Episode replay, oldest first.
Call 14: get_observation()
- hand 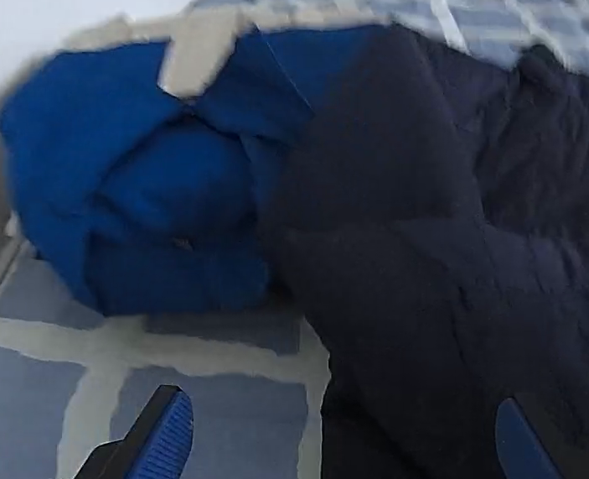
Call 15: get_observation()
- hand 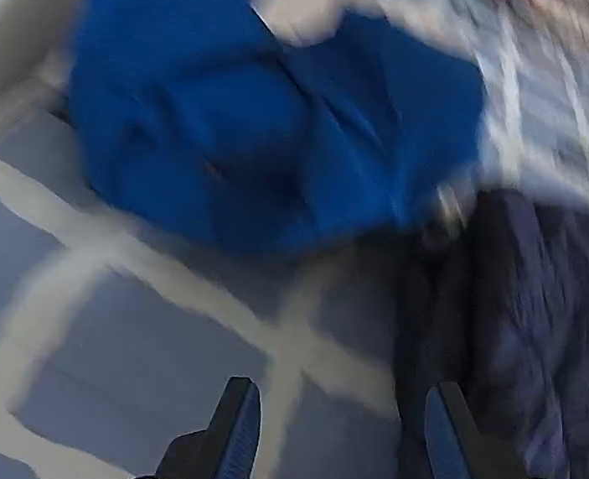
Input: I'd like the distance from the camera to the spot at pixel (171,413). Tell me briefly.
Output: 0.258 meters.
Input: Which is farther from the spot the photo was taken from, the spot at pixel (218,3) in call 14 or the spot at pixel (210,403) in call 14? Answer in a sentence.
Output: The spot at pixel (218,3) in call 14 is more distant.
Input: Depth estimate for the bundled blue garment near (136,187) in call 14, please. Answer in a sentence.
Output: It's 0.329 meters away.
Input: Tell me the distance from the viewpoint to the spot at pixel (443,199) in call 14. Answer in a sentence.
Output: The camera is 0.317 meters from the spot at pixel (443,199) in call 14.
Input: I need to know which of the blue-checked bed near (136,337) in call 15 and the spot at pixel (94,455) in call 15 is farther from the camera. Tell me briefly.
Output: Probably the blue-checked bed near (136,337) in call 15.
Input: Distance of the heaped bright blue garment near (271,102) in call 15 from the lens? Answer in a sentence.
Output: I'd estimate 0.298 meters.
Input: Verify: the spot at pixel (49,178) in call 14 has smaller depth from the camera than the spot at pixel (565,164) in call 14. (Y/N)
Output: Y
